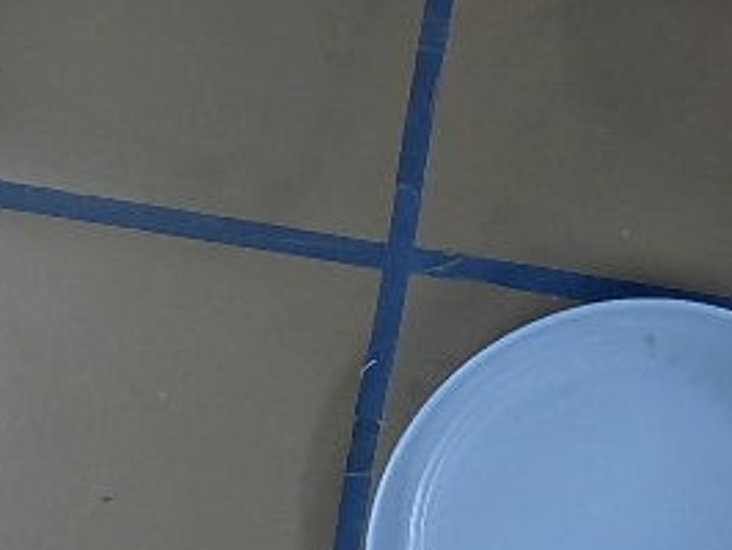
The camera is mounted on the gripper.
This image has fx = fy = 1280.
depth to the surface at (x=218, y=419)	48.8 centimeters
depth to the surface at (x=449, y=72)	47.2 centimeters
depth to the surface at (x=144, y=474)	49.0 centimeters
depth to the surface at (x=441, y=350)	48.6 centimeters
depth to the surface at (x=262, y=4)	46.7 centimeters
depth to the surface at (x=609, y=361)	48.0 centimeters
